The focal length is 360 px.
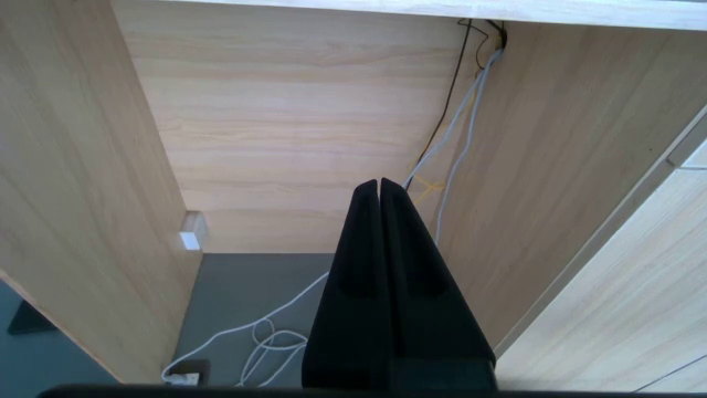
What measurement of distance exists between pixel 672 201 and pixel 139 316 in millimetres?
941

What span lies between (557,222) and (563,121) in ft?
0.48

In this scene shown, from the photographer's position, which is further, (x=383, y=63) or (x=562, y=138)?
(x=383, y=63)

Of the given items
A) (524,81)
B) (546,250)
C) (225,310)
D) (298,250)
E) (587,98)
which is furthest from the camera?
(298,250)

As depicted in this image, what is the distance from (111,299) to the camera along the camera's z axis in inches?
27.43

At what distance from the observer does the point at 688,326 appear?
62.0 centimetres

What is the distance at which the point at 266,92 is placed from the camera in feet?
2.61

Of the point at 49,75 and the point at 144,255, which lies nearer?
the point at 49,75

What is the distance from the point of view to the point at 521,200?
2.075ft

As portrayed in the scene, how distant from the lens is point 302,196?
40.04 inches

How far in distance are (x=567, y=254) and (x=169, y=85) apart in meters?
0.80

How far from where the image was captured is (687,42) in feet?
1.20

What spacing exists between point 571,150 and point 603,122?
0.205 ft

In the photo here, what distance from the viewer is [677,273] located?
521 millimetres

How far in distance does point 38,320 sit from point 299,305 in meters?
0.70

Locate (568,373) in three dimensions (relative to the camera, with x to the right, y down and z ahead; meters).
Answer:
(0.415, 0.322, 0.721)

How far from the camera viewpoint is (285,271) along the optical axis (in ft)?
3.75

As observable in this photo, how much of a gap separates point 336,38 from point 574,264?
571 millimetres

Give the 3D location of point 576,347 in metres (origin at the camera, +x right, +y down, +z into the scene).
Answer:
(0.391, 0.248, 0.655)

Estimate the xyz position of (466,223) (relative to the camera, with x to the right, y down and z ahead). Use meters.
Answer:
(0.256, 0.039, 0.846)

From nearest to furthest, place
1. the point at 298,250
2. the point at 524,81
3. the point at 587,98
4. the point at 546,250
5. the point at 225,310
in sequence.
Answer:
the point at 587,98 → the point at 546,250 → the point at 524,81 → the point at 225,310 → the point at 298,250

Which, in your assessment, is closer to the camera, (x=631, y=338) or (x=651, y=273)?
(x=651, y=273)

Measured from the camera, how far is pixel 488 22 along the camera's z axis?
69.5 cm
